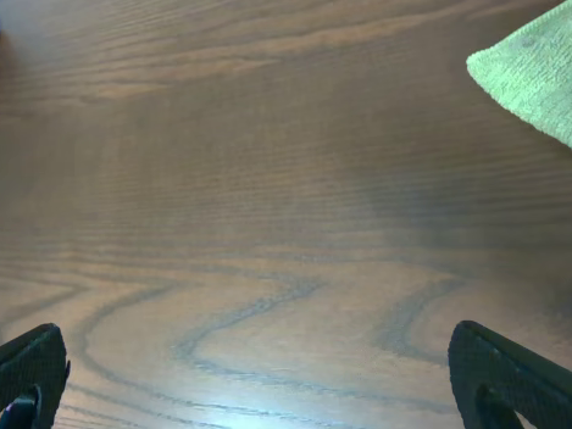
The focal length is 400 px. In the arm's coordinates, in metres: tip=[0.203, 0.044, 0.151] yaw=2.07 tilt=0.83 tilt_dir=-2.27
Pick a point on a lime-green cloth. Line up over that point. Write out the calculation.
Lime-green cloth: pixel (560, 73)
Spot straight below the gripper: (352, 348)
Offset right in the image ~ 0.131 m
Offset up in the image ~ 0.148 m
Image right, in the arm's axes = (cos(yaw), sin(yaw)) = (cos(2.07), sin(2.07)) = (-0.479, 0.878)
Image up, in the arm's axes = (-sin(yaw), cos(yaw)) = (-0.878, -0.479)
Move = offset right * image right + offset up * image up = 0.131 * (-0.479, 0.878) + 0.148 * (-0.878, -0.479) = (-0.193, 0.044) m
Goal = tip + move = (0.203, 0.044) + (-0.193, 0.044) = (0.010, 0.088) m
Distance to move = sqrt((-0.193)**2 + 0.044**2) = 0.198 m
Lined up before the move (within 0.02 m)? 0.198 >= 0.02, so no
